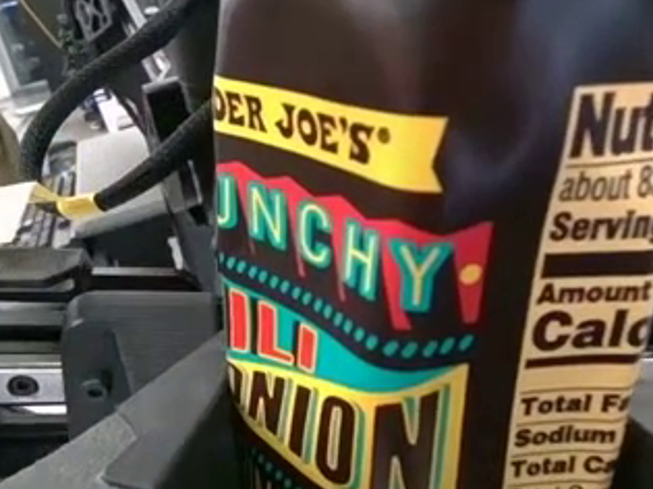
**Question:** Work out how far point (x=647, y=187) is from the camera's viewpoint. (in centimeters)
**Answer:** around 6.2 cm

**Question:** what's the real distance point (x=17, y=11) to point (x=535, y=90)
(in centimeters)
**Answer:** around 445.6 cm

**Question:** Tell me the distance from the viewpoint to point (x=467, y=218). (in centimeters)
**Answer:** around 6.1 cm

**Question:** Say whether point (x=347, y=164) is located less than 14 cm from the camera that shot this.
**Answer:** yes

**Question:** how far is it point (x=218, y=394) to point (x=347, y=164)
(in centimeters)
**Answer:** around 3.6 cm

